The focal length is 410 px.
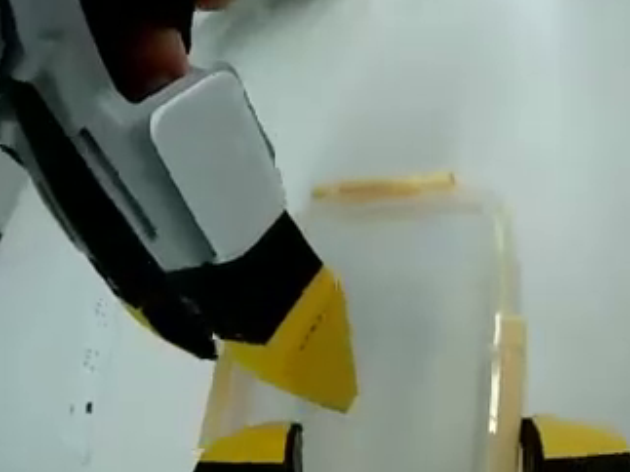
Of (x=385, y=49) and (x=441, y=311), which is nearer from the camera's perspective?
(x=441, y=311)

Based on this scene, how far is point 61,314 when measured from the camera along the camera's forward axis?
1.295 feet

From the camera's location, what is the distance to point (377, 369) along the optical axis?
0.660 feet

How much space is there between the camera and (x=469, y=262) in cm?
20.5

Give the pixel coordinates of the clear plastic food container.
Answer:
[410, 406]

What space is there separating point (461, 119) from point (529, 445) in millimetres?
226

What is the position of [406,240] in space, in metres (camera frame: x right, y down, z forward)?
(0.052, 0.003, 0.231)

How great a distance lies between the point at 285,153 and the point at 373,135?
0.245ft

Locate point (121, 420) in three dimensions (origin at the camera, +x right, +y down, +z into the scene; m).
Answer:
(-0.157, 0.138, 0.274)

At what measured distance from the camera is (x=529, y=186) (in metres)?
0.209

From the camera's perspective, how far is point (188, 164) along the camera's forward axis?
0.061 meters

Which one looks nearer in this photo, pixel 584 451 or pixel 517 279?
pixel 584 451

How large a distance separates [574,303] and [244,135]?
0.570 feet

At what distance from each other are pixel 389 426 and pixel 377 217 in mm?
122

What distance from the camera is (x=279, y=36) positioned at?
45.5 cm

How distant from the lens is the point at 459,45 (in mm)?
299

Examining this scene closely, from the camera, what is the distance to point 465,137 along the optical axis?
24.8 centimetres

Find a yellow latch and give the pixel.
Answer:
[385,184]

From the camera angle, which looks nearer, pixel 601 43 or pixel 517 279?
pixel 517 279
